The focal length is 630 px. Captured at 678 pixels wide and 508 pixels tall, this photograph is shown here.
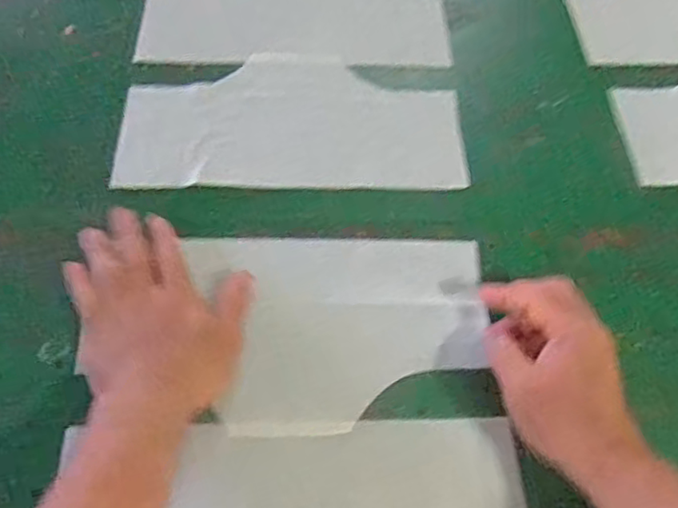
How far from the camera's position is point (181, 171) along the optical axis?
584mm

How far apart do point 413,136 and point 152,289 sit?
0.29 meters

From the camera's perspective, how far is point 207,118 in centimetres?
61.6

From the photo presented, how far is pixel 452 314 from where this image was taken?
52.0cm

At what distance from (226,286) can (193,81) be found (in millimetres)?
246

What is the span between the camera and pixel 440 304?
1.725ft

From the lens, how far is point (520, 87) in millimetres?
661

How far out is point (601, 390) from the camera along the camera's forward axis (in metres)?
0.41

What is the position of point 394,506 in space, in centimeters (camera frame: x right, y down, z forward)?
(3.9, 17.9, 44.8)

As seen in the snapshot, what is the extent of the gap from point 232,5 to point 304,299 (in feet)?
1.23

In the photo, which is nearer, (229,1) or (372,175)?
(372,175)

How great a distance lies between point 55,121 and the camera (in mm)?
611

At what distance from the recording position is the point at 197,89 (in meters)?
0.64

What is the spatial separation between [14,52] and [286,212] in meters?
0.34

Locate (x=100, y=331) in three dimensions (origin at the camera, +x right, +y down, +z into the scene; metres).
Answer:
(-0.178, 0.058, 0.471)

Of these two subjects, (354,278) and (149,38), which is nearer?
(354,278)

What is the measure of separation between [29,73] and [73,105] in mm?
66

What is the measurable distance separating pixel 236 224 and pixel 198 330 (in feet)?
0.38

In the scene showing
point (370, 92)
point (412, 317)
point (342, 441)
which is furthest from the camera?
point (370, 92)

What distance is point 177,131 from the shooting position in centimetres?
60.6

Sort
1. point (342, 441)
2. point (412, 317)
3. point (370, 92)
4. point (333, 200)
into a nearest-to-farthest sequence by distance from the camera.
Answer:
point (342, 441) → point (412, 317) → point (333, 200) → point (370, 92)

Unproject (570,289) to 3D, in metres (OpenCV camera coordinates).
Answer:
(0.170, 0.026, 0.465)
